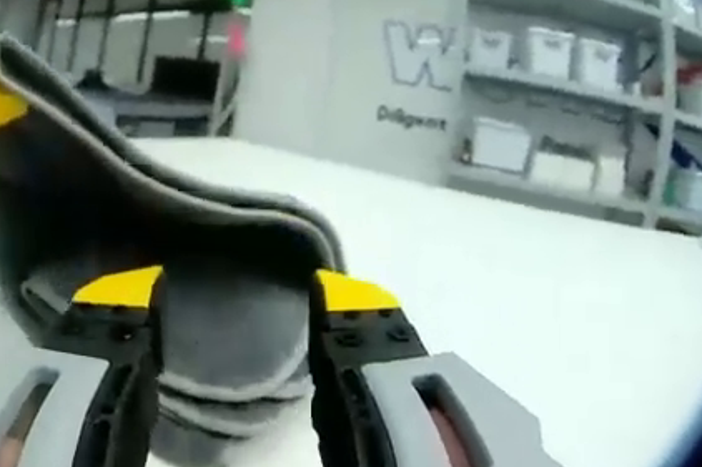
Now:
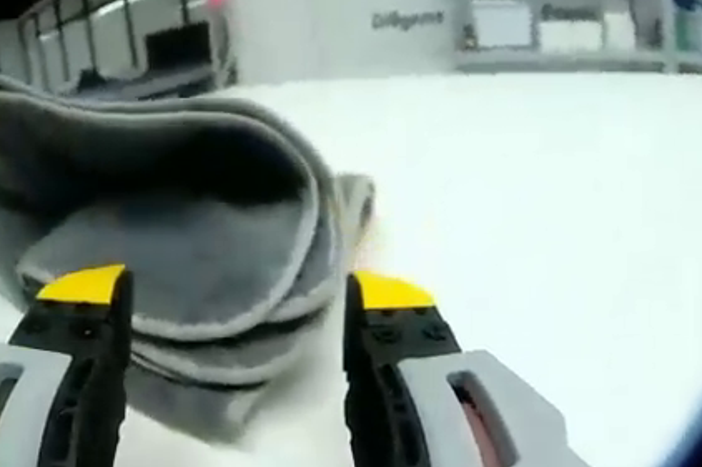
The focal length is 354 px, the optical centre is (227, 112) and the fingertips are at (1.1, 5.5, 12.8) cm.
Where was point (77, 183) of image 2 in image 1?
[95, 210]
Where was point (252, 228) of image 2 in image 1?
[263, 305]
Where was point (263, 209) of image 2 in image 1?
[275, 289]
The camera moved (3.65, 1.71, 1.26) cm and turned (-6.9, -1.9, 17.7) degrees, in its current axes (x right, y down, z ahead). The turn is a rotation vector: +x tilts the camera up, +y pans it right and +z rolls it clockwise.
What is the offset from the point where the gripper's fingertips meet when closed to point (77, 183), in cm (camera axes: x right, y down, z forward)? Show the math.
In image 1: (95, 210)
Lens distortion: too large to triangulate
Estimated depth ≈ 20.8 cm
Right of the camera ≈ -9.6 cm
Down from the camera ≈ 4.5 cm
From the fingertips = (right, down, depth) - fingertips = (-9.6, 4.5, 20.8) - (1.1, 5.5, 12.8) = (-10.7, -1.0, 8.0) cm
If I closed now, would that point be between the fingertips? no
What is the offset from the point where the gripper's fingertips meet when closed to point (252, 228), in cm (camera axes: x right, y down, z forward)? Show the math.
In image 1: (263, 305)
Lens distortion: too large to triangulate
Estimated depth ≈ 15.0 cm
Right of the camera ≈ 1.1 cm
Down from the camera ≈ 5.1 cm
From the fingertips = (right, down, depth) - fingertips = (1.1, 5.1, 15.0) - (1.1, 5.5, 12.8) = (0.0, -0.4, 2.2) cm
If I closed now, would that point be between the fingertips? no
